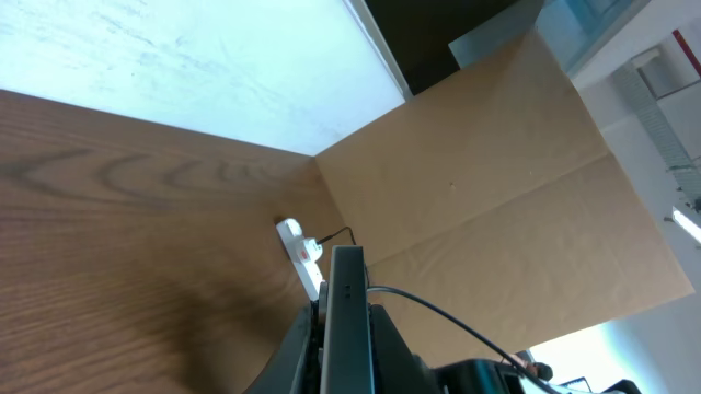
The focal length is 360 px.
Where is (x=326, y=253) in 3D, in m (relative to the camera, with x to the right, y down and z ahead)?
(-0.072, 0.151, 0.963)

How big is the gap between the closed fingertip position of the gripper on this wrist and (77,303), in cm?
38.2

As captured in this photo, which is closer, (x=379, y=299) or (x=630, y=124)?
(x=379, y=299)

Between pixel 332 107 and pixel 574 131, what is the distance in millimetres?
659

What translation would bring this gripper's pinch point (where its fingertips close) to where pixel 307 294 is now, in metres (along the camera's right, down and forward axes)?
(-0.098, 0.176, 0.668)

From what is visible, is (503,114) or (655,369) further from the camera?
(655,369)

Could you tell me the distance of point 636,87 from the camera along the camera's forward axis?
2.87 meters

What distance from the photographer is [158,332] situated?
0.41 meters

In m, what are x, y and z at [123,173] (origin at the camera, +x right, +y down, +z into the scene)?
(-0.311, -0.032, 0.477)

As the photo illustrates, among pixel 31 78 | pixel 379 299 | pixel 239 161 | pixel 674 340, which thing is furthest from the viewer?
pixel 674 340

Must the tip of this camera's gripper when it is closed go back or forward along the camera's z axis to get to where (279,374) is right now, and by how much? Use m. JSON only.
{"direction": "back", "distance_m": 0.034}

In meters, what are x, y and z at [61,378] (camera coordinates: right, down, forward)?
(-0.258, 0.160, 0.312)

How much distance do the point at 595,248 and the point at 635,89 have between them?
2737 millimetres

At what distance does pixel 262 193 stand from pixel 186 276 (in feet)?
1.08

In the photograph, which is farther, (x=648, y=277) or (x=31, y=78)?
(x=648, y=277)

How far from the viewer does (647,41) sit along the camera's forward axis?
2407mm

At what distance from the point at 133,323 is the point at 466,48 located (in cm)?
110.1

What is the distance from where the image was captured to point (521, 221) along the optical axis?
3.334 feet

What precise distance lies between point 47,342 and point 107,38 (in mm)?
313

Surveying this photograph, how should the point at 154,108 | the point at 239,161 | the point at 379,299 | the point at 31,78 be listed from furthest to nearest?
the point at 379,299 → the point at 239,161 → the point at 154,108 → the point at 31,78

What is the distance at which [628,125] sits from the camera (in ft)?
9.67

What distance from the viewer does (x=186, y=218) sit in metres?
0.55

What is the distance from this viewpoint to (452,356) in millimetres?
1074

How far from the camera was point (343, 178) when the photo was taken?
1201 millimetres

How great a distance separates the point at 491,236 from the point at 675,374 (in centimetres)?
298.1

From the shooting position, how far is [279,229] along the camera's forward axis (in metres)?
0.78

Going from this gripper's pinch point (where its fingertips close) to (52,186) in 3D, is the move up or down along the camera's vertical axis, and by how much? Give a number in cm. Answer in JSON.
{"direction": "up", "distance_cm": 4.5}
